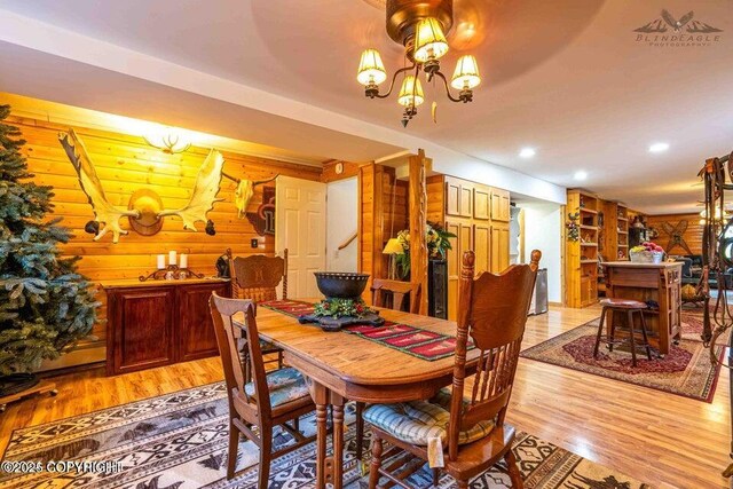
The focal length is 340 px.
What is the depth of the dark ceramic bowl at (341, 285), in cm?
191.5
